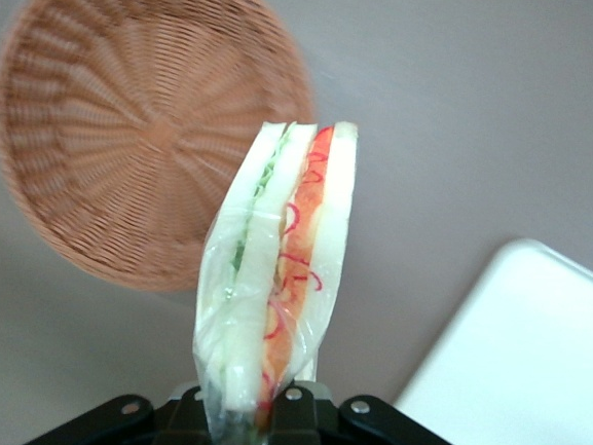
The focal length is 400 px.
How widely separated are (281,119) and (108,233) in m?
0.21

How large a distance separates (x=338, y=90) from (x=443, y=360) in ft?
1.01

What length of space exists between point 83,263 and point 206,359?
0.31 metres

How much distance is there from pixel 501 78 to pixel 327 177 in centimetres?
30.7

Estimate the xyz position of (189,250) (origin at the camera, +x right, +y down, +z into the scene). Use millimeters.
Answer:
(-108, 28, 399)

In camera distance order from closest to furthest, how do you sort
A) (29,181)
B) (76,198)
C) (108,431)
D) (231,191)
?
(108,431), (231,191), (29,181), (76,198)

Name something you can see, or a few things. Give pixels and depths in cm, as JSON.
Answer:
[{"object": "sandwich", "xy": [275, 280], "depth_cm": 14.1}, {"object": "basket", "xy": [113, 127], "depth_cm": 39.5}]

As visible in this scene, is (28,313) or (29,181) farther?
(28,313)

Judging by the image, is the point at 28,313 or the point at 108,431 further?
the point at 28,313

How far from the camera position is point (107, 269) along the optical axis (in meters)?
0.38

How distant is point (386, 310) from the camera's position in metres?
0.43

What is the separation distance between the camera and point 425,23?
379mm

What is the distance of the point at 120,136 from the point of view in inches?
15.59

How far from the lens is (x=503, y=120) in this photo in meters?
0.39

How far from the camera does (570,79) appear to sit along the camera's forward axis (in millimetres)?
384

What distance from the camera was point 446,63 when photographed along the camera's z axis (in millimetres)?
385

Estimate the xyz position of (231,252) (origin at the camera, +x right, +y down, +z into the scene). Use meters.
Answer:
(-0.024, 0.011, 0.147)

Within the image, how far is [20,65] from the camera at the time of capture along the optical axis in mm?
355
